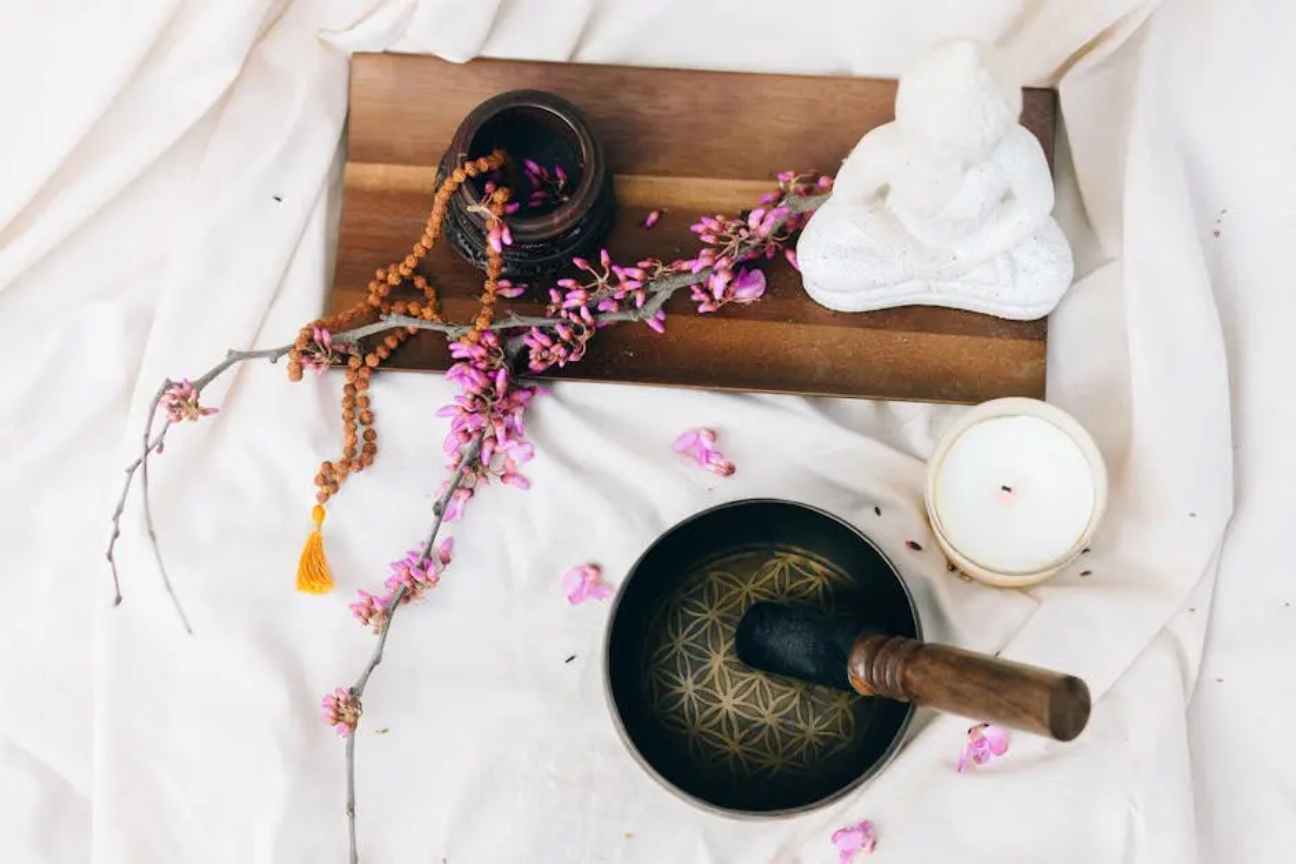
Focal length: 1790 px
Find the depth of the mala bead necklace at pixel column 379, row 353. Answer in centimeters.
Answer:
~80.8 centimeters
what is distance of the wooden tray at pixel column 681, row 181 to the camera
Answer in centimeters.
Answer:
~82.3 centimeters
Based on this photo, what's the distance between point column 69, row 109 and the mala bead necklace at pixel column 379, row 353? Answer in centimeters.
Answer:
~18.2 centimeters
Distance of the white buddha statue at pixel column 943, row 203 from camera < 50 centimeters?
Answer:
no
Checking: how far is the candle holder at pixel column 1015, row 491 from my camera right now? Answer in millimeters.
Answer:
~781 millimeters
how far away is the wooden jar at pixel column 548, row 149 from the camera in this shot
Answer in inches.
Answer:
~31.7 inches
